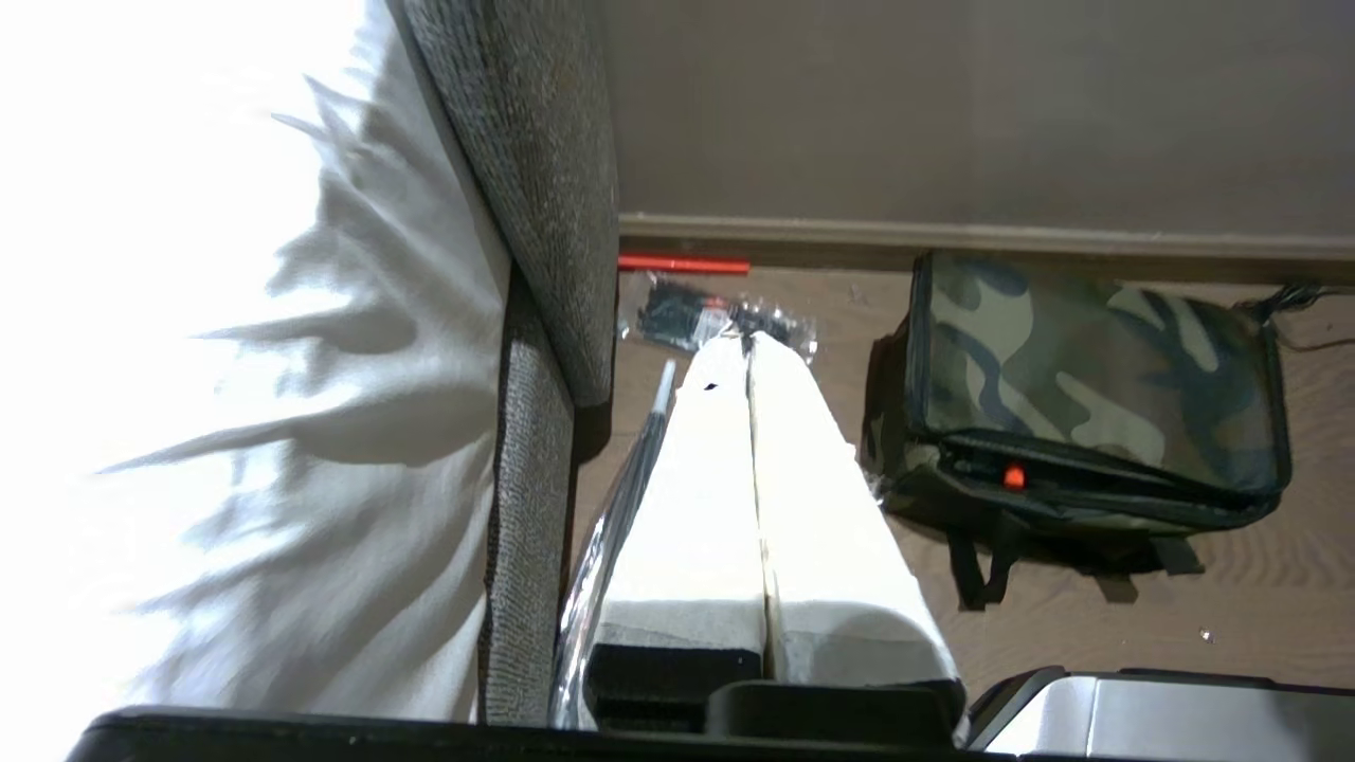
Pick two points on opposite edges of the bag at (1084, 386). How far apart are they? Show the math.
True span: about 29.0 cm
Edge pixels: (1061, 561), (1098, 281)
Apparent span = sqrt((1098 - 1061)^2 + (561 - 281)^2) = 282 px
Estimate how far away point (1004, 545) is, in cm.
60.7
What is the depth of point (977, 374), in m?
0.615
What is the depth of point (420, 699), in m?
0.293
